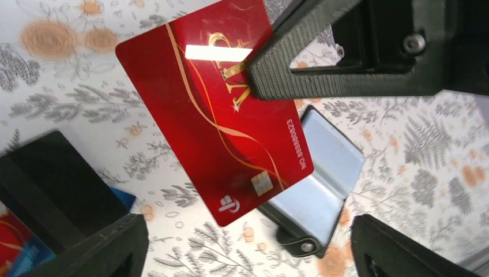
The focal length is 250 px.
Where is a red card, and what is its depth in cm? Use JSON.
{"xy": [233, 134], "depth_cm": 9.8}
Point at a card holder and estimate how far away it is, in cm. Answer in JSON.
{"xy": [304, 208], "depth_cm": 27.5}
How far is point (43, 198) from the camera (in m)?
0.19
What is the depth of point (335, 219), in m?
0.29
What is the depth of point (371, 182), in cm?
34.0
